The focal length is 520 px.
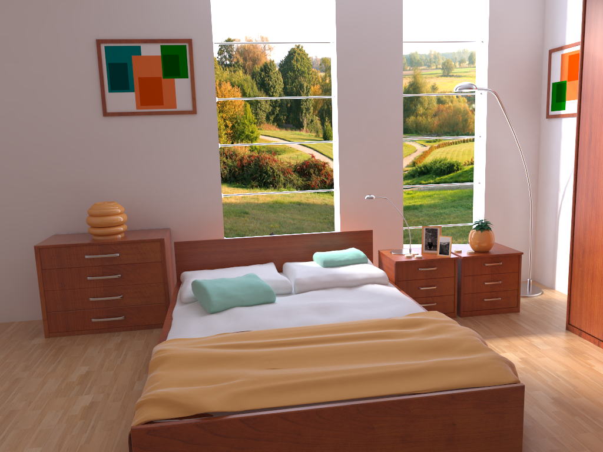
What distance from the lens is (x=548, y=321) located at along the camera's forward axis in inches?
135

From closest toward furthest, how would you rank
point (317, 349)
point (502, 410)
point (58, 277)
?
1. point (502, 410)
2. point (317, 349)
3. point (58, 277)

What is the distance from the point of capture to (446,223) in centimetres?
610

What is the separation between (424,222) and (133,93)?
12.1ft

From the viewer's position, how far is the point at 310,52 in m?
5.84

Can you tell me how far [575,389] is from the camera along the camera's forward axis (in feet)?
8.26

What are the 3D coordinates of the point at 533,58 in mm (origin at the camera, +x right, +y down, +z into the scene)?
(1812, -1310, 4084)

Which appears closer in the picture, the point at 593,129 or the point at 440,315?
the point at 440,315

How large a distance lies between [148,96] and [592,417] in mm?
3242

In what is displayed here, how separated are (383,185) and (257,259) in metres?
1.15

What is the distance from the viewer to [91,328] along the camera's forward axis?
3475 mm

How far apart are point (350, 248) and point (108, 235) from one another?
66.5 inches

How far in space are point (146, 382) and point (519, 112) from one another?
3.46m

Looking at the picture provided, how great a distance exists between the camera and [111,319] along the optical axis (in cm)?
346

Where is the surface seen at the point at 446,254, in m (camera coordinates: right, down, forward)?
(0.97, 0.19, 3.49)

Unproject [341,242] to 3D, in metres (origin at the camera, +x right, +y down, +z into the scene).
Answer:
(0.29, 0.12, 3.81)

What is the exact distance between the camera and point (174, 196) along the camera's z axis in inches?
150

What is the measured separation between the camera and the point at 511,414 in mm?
1963

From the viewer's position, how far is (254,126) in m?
5.88

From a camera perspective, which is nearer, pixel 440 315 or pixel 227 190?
pixel 440 315

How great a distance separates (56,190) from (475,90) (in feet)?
9.97

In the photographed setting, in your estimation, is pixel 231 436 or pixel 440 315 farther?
pixel 440 315

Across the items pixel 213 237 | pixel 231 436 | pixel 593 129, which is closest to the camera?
pixel 231 436
